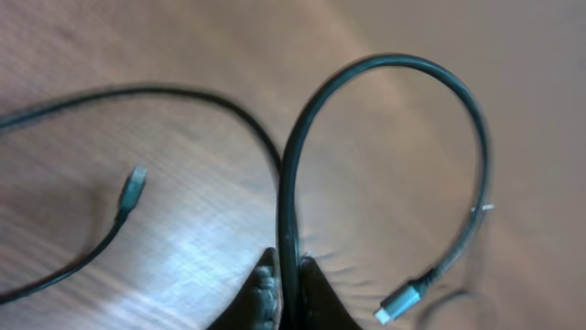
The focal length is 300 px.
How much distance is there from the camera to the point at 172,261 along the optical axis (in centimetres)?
23.3

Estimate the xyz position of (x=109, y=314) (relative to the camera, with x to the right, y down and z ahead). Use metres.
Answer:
(-0.130, 0.105, 0.208)

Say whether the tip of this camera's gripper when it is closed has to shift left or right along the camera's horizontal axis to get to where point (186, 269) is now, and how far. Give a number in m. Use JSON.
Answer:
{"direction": "left", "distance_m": 0.085}

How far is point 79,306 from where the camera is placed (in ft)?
0.657

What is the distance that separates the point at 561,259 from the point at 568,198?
0.195 meters

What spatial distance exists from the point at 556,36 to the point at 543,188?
250mm

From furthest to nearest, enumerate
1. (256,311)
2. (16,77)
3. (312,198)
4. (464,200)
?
(464,200) → (312,198) → (16,77) → (256,311)

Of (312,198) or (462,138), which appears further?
(462,138)

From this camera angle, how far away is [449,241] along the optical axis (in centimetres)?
40.6

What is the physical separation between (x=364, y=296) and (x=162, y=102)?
28.0cm

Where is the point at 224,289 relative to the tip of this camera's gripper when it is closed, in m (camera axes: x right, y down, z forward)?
(-0.057, 0.070, 0.154)

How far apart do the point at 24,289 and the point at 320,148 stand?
26.0 cm

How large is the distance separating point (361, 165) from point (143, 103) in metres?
0.233

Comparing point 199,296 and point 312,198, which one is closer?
point 199,296

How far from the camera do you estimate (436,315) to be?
37.3 cm

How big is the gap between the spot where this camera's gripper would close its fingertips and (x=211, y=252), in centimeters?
17.2

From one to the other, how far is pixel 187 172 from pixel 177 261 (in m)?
0.072

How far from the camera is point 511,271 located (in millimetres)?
476

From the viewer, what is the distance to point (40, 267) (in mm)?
193

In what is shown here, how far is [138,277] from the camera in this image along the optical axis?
8.66 inches

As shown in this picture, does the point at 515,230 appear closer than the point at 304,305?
No

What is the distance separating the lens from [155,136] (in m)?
0.240

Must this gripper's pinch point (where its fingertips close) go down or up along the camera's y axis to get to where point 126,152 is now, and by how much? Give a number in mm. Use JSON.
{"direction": "up", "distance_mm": 44}

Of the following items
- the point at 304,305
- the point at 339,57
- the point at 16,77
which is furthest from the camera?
the point at 339,57

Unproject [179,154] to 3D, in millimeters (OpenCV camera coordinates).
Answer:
(-95, -9, 248)

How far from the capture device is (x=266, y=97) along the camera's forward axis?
0.298 m

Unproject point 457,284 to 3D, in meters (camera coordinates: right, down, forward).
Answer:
(0.223, 0.162, 0.403)
